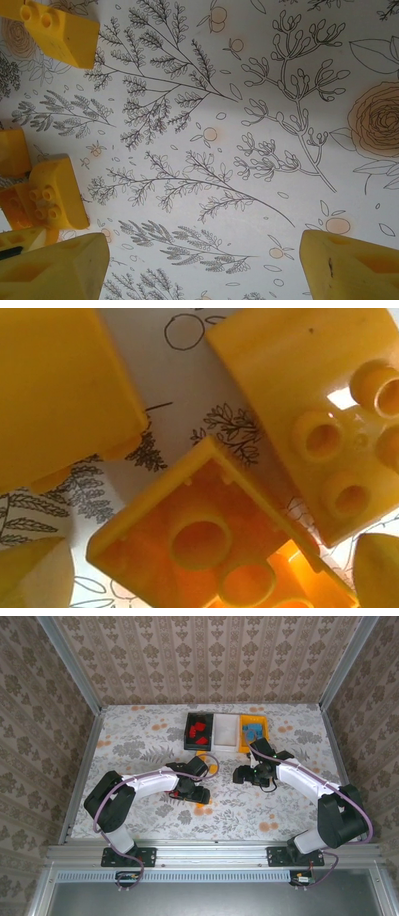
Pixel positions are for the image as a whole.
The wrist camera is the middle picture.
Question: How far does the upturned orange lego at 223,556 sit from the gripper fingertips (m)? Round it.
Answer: 0.01 m

